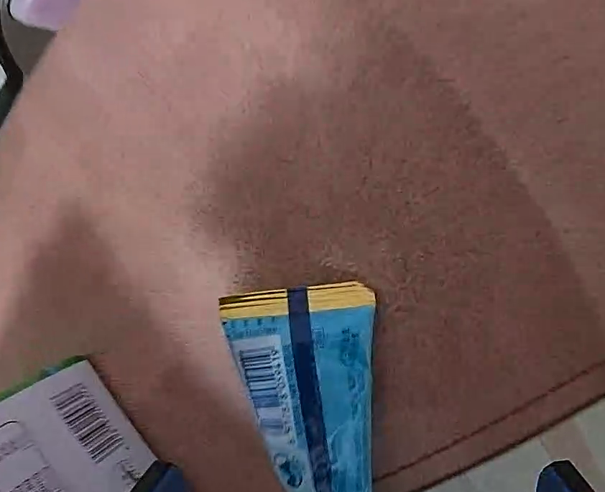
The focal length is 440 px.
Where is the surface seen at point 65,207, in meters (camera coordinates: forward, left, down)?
(0.140, 0.083, -0.017)

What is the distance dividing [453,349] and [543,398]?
0.088ft

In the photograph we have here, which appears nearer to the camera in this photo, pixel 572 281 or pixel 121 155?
pixel 572 281

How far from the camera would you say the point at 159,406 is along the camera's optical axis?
0.448 ft

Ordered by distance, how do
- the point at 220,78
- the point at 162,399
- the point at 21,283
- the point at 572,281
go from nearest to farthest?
the point at 572,281 → the point at 220,78 → the point at 162,399 → the point at 21,283

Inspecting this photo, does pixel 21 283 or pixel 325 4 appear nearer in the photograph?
pixel 325 4

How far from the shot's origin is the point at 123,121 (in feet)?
0.407

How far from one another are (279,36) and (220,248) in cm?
5.7

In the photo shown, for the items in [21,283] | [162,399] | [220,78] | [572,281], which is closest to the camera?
[572,281]

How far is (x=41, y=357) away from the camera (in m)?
0.162

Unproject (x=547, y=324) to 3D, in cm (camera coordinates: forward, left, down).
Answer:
(9.0, -5.7, 1.7)

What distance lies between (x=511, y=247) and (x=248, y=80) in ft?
0.248

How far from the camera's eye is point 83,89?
0.129 meters

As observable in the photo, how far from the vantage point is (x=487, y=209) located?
0.094 metres

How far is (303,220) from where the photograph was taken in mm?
107

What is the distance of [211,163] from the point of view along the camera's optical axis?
0.114 m

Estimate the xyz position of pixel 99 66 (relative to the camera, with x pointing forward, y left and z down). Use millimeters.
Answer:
(126, 67, -61)

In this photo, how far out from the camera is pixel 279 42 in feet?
0.339

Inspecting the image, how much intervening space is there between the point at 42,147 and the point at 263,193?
0.316 feet

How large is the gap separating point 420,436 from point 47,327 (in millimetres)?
146

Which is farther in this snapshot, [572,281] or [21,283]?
[21,283]

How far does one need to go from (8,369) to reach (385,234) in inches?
7.59

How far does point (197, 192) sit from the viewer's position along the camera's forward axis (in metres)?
0.117
